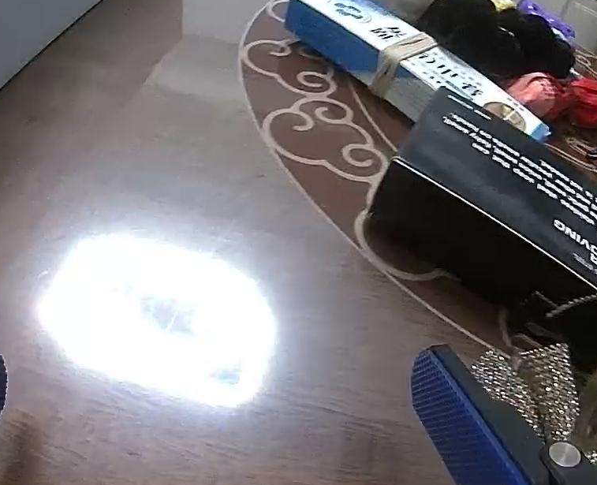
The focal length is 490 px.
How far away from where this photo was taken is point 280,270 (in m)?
0.15

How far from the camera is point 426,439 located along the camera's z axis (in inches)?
5.08

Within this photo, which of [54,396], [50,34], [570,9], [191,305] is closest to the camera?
[54,396]

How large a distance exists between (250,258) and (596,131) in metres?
0.23

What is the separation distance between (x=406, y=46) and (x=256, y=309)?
0.15 meters

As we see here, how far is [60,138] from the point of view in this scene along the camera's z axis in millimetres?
171

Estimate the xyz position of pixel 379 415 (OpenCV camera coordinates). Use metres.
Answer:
(0.024, 0.049, 0.131)

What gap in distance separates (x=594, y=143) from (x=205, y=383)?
0.820 feet

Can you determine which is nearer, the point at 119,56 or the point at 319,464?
the point at 319,464

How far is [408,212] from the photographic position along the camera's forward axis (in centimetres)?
16.3

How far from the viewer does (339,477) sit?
0.12 metres

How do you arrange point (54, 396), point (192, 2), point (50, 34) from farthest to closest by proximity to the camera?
point (192, 2) → point (50, 34) → point (54, 396)

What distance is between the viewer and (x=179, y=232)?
6.13 inches

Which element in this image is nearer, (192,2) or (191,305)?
(191,305)

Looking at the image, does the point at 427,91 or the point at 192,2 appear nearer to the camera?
the point at 427,91

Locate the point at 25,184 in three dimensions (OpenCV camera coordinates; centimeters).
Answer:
(-9.7, -2.0, 15.4)

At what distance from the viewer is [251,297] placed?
0.479ft

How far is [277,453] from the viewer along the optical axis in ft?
0.39

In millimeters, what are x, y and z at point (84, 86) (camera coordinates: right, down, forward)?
(-93, -69, 192)

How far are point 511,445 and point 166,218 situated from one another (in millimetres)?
124

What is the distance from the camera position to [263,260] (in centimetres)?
15.5

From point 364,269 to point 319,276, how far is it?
0.63 inches

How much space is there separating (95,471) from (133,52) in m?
0.19
